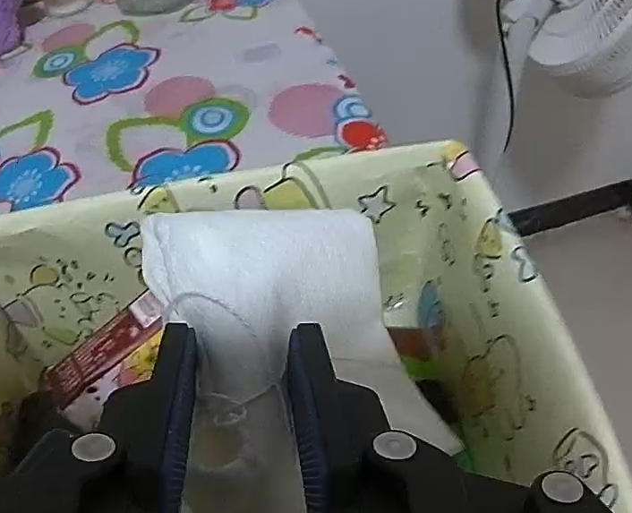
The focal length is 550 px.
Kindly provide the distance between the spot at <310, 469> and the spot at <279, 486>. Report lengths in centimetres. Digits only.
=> 3.5
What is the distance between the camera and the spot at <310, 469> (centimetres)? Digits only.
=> 8.5
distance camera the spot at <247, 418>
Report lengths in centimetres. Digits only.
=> 11.9
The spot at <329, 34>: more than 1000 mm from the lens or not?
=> Nope
